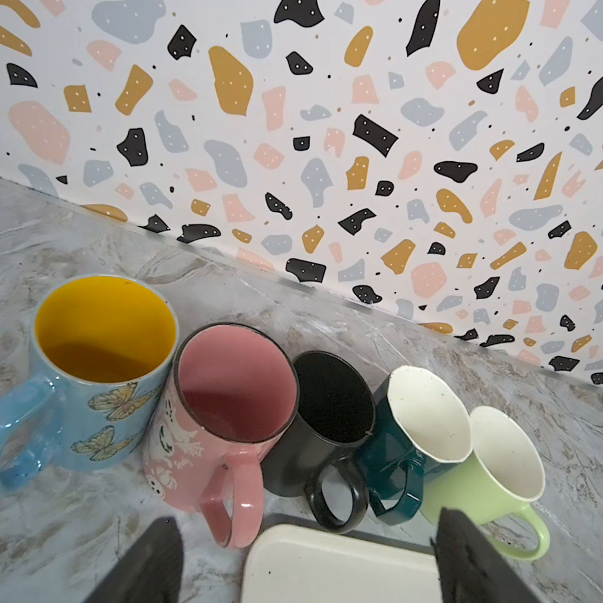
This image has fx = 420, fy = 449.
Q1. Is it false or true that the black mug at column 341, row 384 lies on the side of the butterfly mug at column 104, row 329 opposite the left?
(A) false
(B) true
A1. B

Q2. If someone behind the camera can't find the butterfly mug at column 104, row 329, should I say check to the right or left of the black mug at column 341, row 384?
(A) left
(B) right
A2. A

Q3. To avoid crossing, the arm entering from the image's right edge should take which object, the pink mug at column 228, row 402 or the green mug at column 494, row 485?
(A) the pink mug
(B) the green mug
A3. B

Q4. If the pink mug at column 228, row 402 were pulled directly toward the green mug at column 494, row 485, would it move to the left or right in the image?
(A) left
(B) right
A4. B

